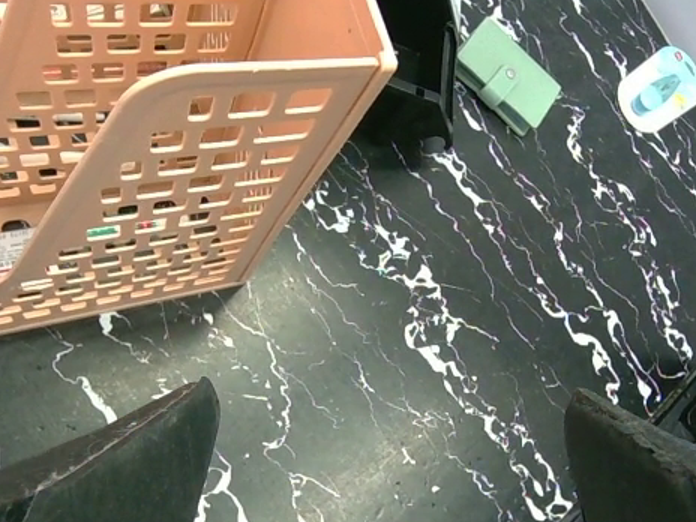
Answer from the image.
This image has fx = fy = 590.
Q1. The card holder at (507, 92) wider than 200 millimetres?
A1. No

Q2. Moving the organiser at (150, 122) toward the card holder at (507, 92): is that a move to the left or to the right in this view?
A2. Right

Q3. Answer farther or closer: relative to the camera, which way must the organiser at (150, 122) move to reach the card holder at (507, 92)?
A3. Farther

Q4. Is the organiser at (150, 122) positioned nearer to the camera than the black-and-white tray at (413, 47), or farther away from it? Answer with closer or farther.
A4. Closer

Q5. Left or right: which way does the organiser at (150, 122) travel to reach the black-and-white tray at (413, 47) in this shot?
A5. Right

